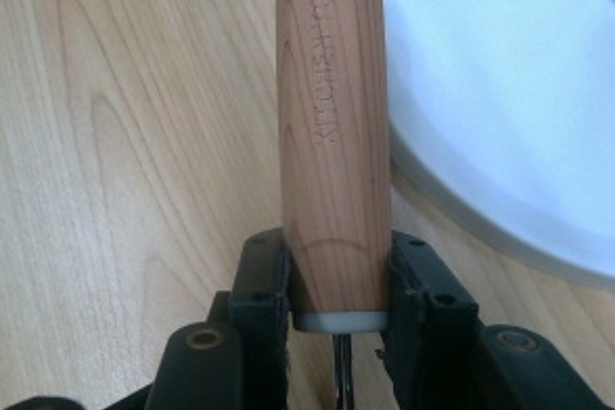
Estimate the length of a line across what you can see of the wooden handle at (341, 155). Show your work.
Real size ≈ 2.3 cm
Edge pixels: (281, 158), (388, 154)
Apparent size = √((388 − 281)² + (158 − 154)²) = 107 px
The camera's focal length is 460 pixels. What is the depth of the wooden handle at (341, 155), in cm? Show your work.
Distance from the camera = focal length × real size / apparent size = 460 × 2.3 / 107 = 9.9 cm
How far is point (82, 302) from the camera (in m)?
0.14
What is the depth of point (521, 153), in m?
0.15
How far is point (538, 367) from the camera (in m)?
0.06
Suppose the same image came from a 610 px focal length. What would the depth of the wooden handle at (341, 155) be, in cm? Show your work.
Distance from the camera = focal length × real size / apparent size = 610 × 2.3 / 107 = 13.1 cm
